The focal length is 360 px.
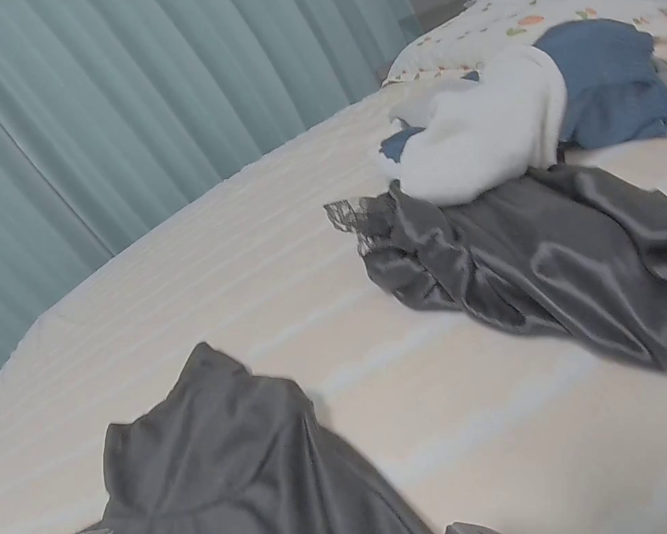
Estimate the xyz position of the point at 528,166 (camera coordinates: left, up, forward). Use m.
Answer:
(-0.146, 0.079, 0.262)

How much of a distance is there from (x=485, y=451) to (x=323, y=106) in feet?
4.780

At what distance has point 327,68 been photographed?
53.88 inches

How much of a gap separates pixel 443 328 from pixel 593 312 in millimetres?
90

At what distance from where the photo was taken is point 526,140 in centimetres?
25.9

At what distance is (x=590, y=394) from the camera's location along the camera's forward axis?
151mm

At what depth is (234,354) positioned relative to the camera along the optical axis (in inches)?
11.93

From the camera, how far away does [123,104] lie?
3.925 feet

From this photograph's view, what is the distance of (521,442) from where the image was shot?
0.147 meters

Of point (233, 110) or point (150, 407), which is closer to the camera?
point (150, 407)

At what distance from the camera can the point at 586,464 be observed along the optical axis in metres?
0.126

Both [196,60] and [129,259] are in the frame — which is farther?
[196,60]

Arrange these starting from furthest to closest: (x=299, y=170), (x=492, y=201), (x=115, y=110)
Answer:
(x=115, y=110), (x=299, y=170), (x=492, y=201)

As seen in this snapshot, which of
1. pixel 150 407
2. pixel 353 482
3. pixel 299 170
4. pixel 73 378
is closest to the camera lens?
pixel 353 482

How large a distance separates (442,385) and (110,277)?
982mm

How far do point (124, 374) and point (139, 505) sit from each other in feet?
0.733

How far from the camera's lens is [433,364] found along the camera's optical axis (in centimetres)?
20.8

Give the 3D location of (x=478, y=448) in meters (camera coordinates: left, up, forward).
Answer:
(-0.072, -0.082, 0.153)

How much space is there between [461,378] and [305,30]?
1.475 m

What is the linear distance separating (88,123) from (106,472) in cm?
143.4

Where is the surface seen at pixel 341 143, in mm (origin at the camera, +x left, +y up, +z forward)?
(-21, 256, 753)

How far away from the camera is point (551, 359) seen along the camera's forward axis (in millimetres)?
176

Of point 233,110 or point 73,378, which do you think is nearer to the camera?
point 73,378
